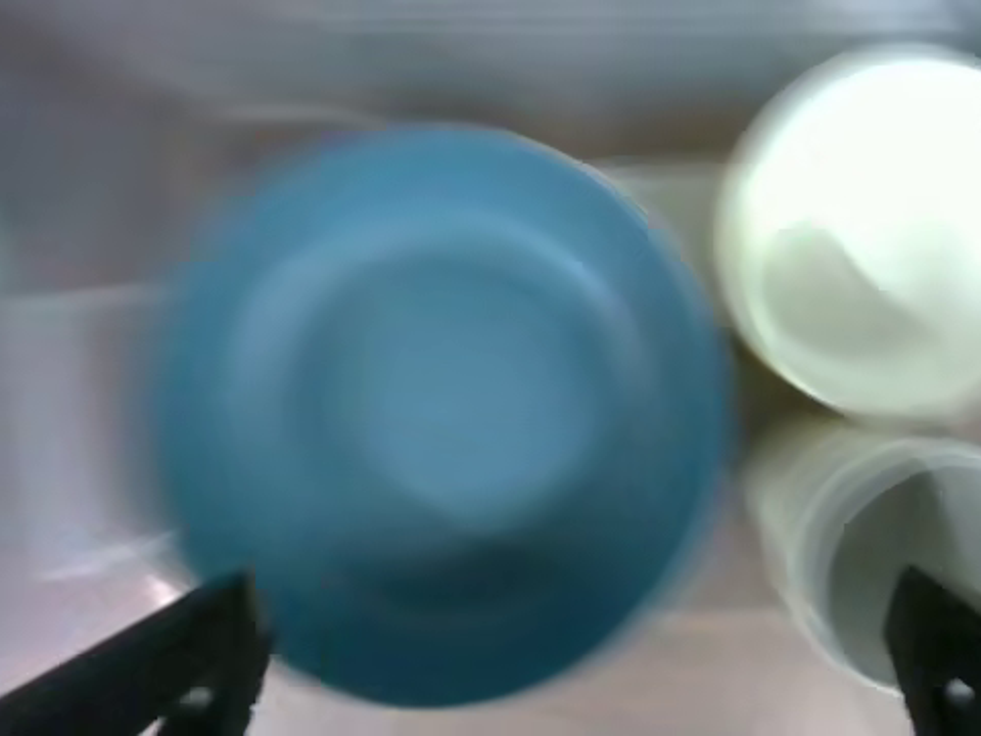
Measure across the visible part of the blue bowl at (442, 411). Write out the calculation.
Real size: about 20.2 cm
Edges: (238, 212), (635, 610)
Size in the image = sqrt((635 - 238)^2 + (610 - 212)^2) = 562 px
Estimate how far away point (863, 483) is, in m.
0.210
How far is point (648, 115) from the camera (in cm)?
28.9
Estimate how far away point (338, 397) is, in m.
0.275
